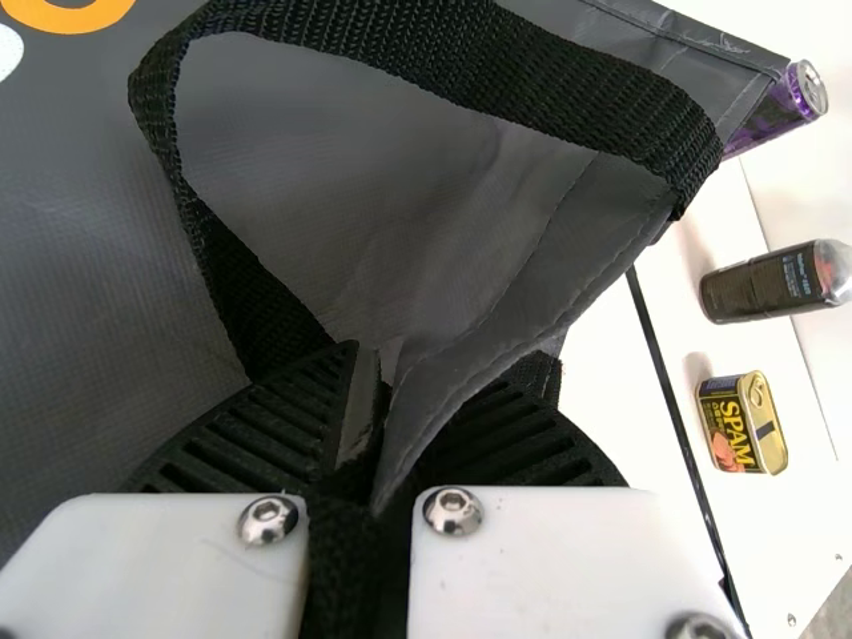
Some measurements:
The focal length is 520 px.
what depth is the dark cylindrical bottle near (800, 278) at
Approximately 47.7 cm.
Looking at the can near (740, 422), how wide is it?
The can near (740, 422): about 6.9 cm.
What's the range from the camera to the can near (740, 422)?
48.7 cm from the camera.
